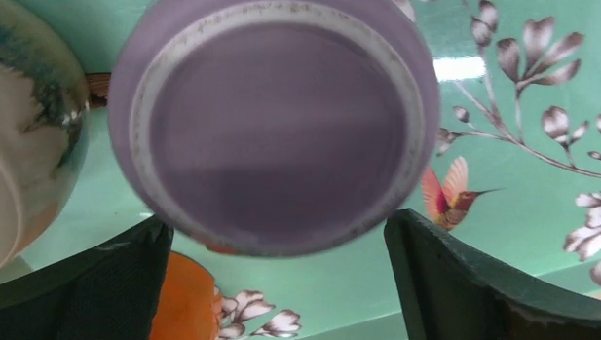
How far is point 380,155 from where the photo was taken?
0.104 m

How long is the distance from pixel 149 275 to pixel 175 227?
24 millimetres

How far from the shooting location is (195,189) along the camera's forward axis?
106 mm

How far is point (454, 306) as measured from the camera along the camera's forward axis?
98 mm

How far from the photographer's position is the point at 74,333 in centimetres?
8.9

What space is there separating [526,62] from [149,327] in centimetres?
18.7

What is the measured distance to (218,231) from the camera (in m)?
0.114

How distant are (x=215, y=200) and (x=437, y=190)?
0.493 feet

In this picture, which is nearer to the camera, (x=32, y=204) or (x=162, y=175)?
(x=162, y=175)

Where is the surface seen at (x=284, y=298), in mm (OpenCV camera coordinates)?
(-10, 79, 264)

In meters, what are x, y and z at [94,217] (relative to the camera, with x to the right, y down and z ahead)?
(-0.105, 0.024, 0.217)

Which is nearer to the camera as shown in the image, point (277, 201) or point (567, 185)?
point (277, 201)

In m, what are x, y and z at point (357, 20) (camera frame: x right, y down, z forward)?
(0.012, -0.031, 0.086)

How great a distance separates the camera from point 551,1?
17.1 centimetres

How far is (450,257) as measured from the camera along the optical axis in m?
0.100

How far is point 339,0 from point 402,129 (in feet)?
0.112

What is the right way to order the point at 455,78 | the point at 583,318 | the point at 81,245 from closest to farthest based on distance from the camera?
the point at 583,318
the point at 455,78
the point at 81,245

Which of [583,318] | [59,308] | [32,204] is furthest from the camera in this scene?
[32,204]

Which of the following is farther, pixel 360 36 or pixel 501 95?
pixel 501 95

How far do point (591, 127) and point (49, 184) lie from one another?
0.243m

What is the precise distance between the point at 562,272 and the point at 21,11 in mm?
323

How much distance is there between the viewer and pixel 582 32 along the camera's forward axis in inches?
7.09

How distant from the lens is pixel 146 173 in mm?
103
